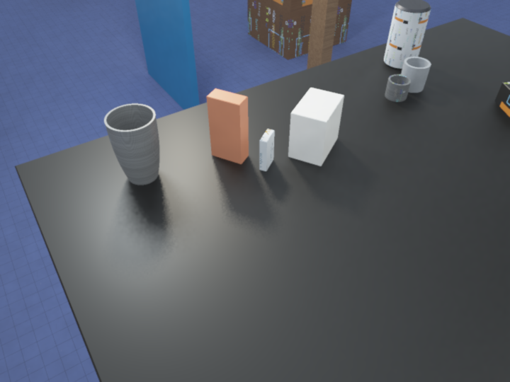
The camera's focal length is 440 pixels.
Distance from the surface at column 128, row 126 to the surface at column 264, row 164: 20.4 cm
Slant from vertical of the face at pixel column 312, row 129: 0°
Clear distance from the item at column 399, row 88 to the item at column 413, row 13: 8.4 cm
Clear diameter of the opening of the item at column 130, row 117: 6.2 cm
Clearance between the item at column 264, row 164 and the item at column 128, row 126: 14.2 cm
